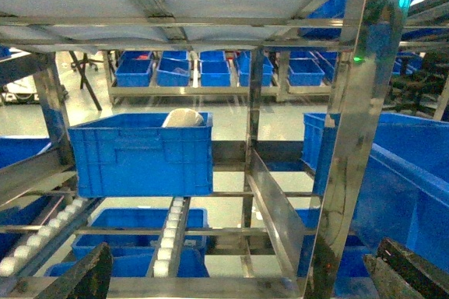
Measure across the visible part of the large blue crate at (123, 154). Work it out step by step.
Actual size ≈ 30.3 cm
Edges: (75, 155), (211, 154)
Apparent size = √((211 − 75)² + (155 − 154)²) = 136 px
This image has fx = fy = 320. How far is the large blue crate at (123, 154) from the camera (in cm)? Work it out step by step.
Distance = focal length × actual size ÷ apparent size = 320 × 30.3 ÷ 136 = 71.3 cm
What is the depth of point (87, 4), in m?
0.398
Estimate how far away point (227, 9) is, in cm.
44.5
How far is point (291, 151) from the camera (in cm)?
109.7
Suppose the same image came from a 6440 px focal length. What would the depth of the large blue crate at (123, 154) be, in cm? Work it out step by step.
Distance = focal length × actual size ÷ apparent size = 6440 × 30.3 ÷ 136 = 1434.8 cm
